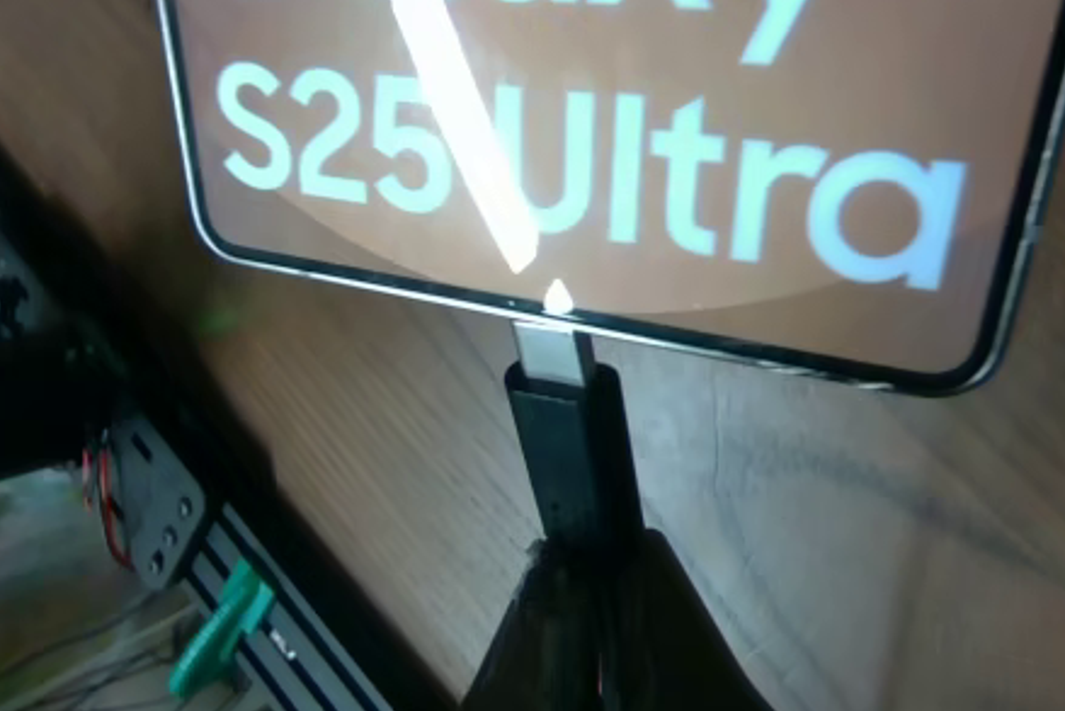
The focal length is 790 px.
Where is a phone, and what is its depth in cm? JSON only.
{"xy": [653, 110], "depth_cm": 6.6}
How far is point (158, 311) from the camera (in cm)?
37.6
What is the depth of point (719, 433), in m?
0.25
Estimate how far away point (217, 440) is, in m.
0.36
